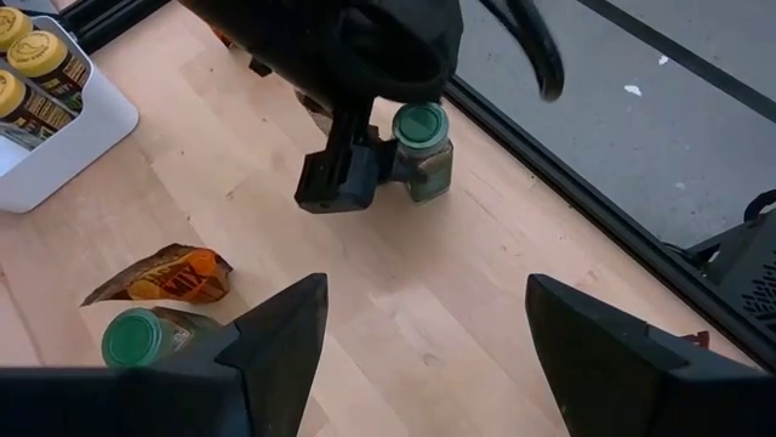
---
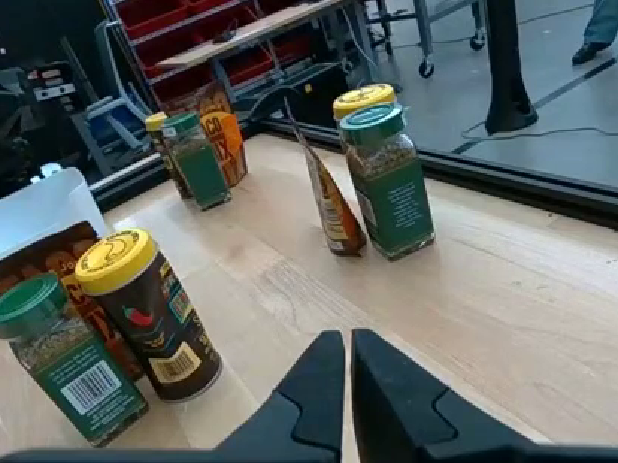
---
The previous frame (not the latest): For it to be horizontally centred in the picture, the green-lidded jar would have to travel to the right.
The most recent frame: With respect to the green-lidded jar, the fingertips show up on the right side of the frame.
